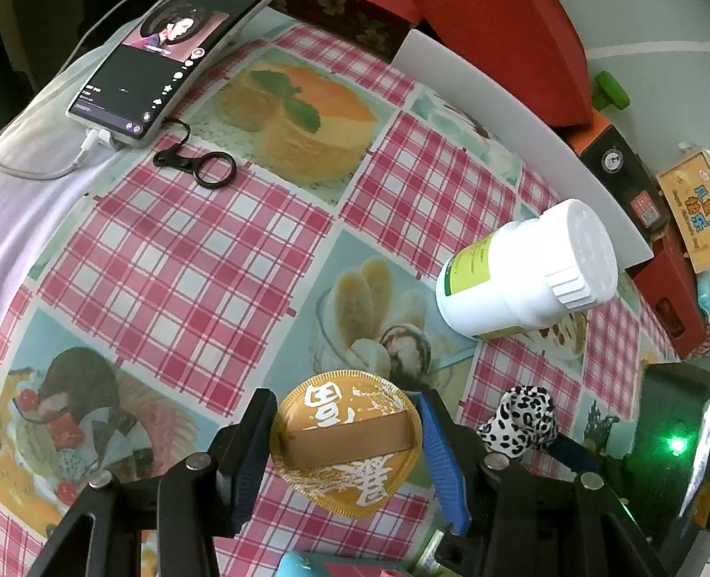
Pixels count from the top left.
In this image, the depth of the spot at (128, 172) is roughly 153 millimetres.
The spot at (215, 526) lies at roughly 59 millimetres from the camera.
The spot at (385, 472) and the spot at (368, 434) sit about 15 millimetres from each other.
